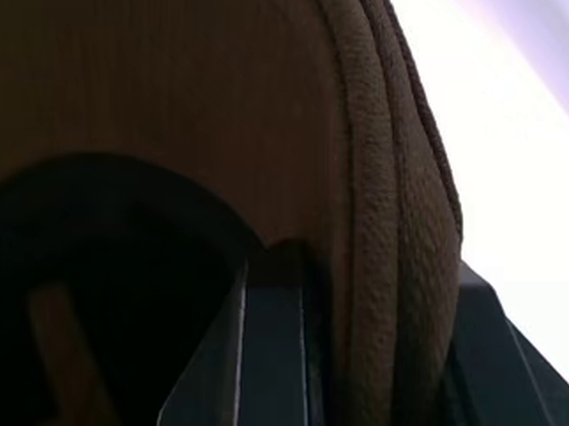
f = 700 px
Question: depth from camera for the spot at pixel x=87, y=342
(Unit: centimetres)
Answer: Approximately 14.4 centimetres

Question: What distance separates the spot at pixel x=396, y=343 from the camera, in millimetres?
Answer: Approximately 67 millimetres

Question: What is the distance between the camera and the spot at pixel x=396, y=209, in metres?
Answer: Approximately 0.070 metres

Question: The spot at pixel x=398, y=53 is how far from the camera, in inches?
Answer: Approximately 3.1 inches

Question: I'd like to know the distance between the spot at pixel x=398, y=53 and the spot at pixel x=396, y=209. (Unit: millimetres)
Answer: Approximately 20 millimetres

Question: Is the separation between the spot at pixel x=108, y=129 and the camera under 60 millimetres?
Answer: No

